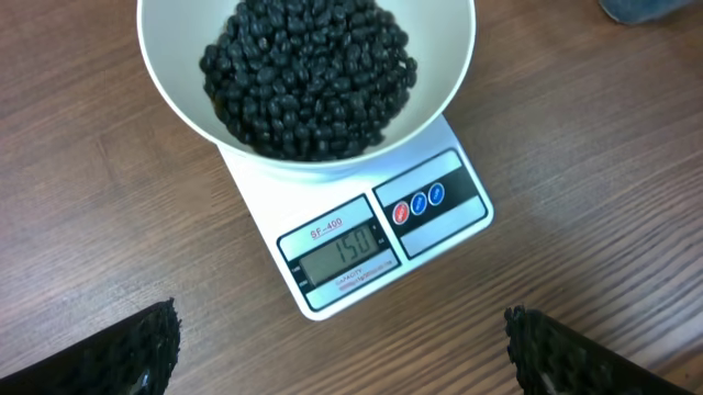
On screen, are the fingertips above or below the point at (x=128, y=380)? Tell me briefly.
In the 2D image, the fingertips are above the point at (x=128, y=380).
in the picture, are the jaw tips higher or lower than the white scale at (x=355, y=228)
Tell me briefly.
The jaw tips are lower in the picture.
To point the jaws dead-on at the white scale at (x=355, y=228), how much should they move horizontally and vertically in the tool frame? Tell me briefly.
Go 0.1 in to the right and 2.1 in down.
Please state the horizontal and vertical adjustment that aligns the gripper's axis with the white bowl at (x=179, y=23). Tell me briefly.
You'd go 3.9 in to the left and 2.9 in up.
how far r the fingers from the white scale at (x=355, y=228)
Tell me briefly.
Around 5.8 in to the white scale.
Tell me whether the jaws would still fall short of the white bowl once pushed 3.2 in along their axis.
Yes.
